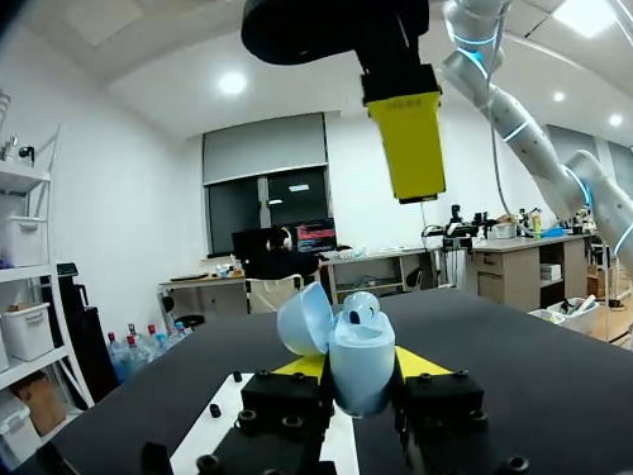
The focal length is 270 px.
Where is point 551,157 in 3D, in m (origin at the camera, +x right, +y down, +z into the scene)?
(0.494, -0.184, 0.389)

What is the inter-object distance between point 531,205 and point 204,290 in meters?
3.867

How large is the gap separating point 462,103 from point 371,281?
93.10 inches

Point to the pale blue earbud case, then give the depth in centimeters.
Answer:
(361, 361), 7.7 centimeters

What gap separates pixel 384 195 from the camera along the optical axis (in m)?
2.669

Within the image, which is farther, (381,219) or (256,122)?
(256,122)

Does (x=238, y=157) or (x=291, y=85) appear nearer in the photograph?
(x=291, y=85)

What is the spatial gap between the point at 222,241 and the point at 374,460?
3105mm

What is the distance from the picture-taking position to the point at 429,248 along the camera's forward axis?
2269 mm

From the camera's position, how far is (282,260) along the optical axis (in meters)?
1.944

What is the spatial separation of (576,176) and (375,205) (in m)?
2.314

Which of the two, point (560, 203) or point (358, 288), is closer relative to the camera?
point (560, 203)

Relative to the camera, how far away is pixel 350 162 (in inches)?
108.97

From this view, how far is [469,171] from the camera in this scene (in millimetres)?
2499

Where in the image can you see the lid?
[304, 317]

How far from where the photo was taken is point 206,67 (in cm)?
177.0

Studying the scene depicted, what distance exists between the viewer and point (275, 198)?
298.5 centimetres

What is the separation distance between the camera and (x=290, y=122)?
291.8 cm

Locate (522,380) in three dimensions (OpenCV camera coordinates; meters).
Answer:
(0.205, 0.149, 0.183)
